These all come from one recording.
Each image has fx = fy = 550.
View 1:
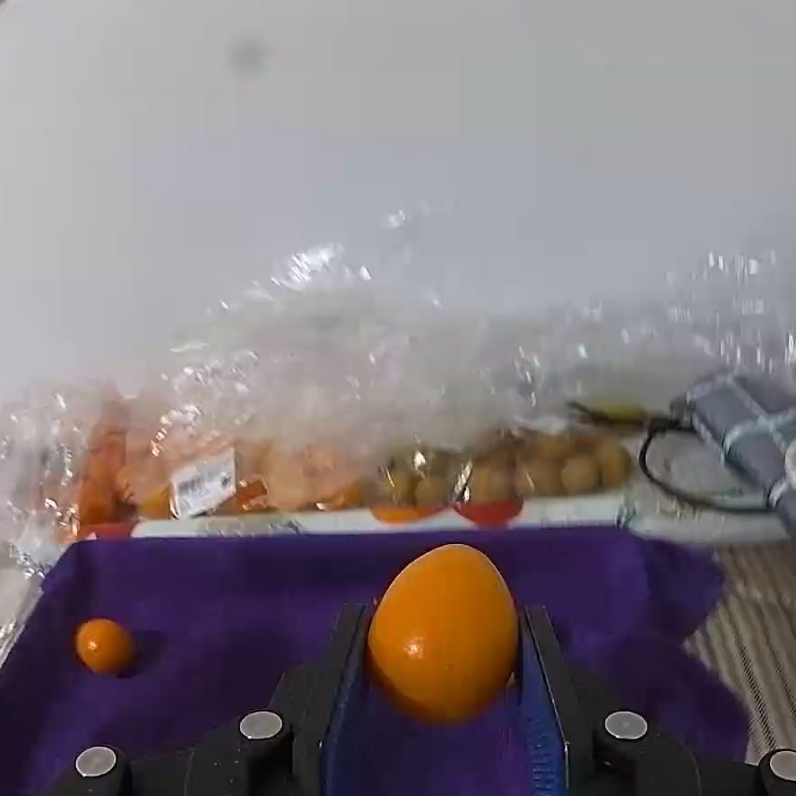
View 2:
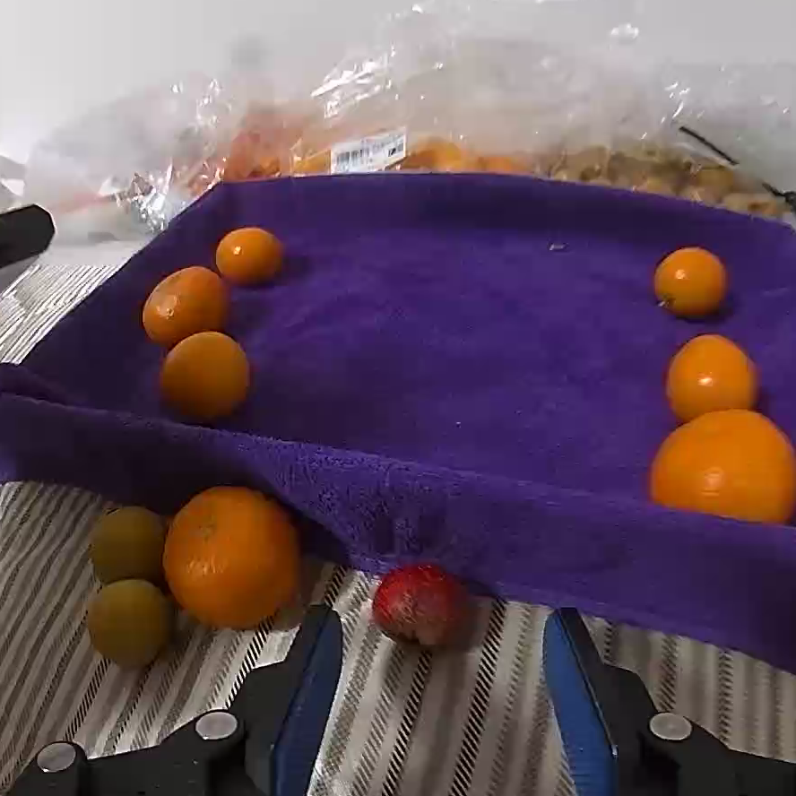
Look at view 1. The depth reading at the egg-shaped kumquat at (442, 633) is 4 inches.
